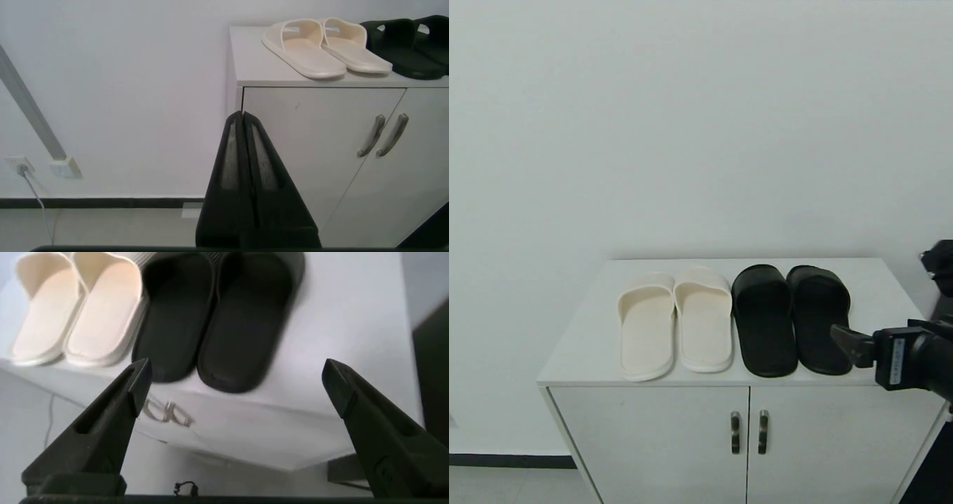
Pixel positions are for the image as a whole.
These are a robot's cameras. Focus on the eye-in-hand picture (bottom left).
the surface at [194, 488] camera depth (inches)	34.2
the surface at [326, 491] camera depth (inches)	31.8
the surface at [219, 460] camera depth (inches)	35.4
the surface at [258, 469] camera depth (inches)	34.2
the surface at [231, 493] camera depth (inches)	33.8
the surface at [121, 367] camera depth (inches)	11.3
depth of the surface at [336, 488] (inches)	31.5
